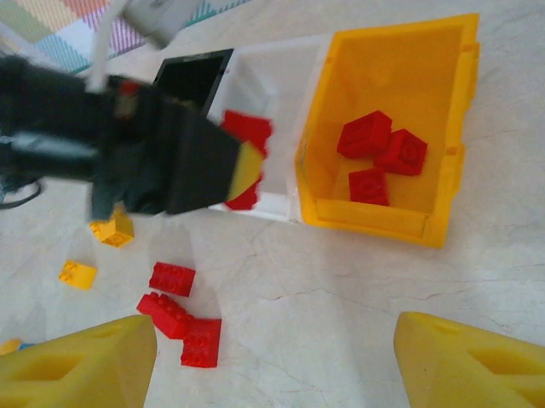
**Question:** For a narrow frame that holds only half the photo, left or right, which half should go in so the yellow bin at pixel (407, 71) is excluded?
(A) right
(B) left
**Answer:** (B)

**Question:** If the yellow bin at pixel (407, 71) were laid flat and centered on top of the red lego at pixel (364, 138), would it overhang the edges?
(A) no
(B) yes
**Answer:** (B)

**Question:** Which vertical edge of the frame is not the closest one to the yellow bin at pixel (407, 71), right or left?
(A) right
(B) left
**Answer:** (B)

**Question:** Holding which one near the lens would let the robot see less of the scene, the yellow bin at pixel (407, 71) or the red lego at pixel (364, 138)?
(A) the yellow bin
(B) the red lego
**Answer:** (A)

